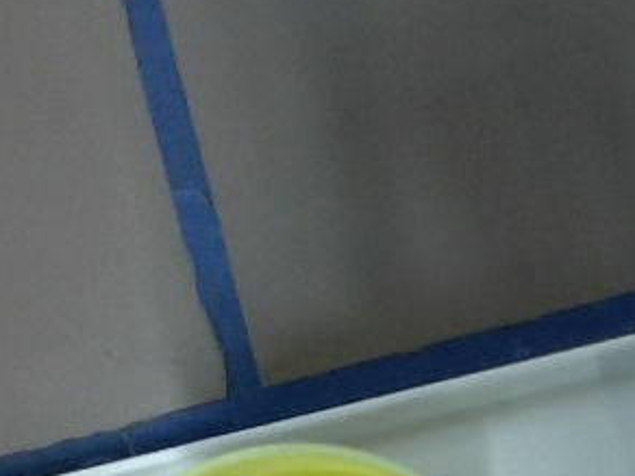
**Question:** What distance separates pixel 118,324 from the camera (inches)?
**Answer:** around 10.4 in

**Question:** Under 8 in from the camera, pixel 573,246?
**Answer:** no

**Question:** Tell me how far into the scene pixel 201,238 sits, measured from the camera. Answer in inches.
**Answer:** around 10.4 in

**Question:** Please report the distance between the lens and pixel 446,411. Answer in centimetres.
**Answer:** around 25.2 cm

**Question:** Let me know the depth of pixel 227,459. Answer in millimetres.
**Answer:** around 173 mm

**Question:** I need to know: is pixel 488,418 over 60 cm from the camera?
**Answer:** no

